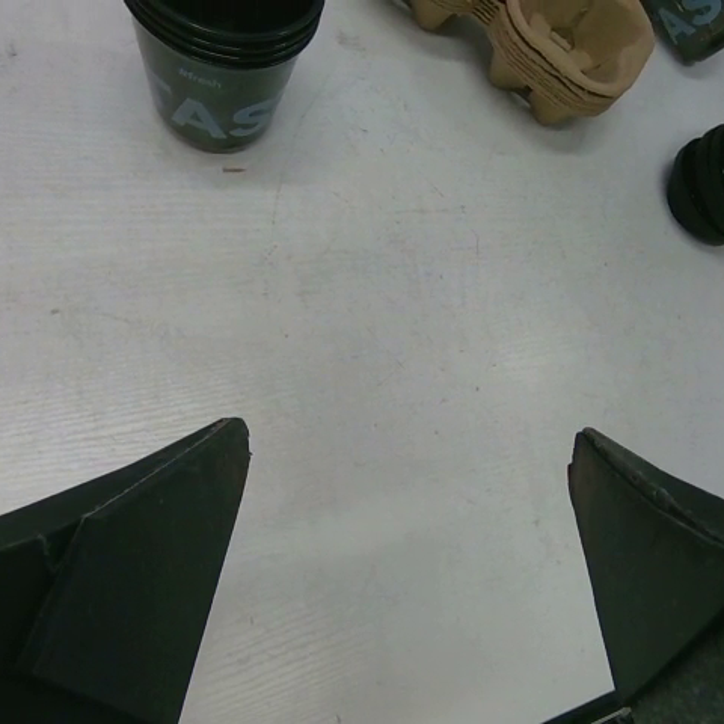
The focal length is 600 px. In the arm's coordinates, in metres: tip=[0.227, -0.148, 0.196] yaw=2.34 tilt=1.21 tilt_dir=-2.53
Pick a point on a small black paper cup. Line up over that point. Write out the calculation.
Small black paper cup: at (220, 59)
Where the gripper would land: (289, 493)
Gap right in the picture ≈ -0.058 m
Gap up in the picture ≈ 0.172 m
Picture right, in the arm's axes = (cos(yaw), sin(yaw)) = (cos(2.34), sin(2.34)) = (-0.696, 0.718)
Picture up, in the arm's axes = (-sin(yaw), cos(yaw)) = (-0.718, -0.696)
Move = gap right · picture right + gap up · picture up = -0.058 · (-0.696, 0.718) + 0.172 · (-0.718, -0.696) = (-0.083, -0.161) m
New position = tip + move = (0.227, -0.148) + (-0.083, -0.161) = (0.144, -0.309) m
Distance to move = √((-0.083)² + (-0.161)²) = 0.181 m
Lined up before the move (within 0.02 m)? 0.181 ≥ 0.02, so no
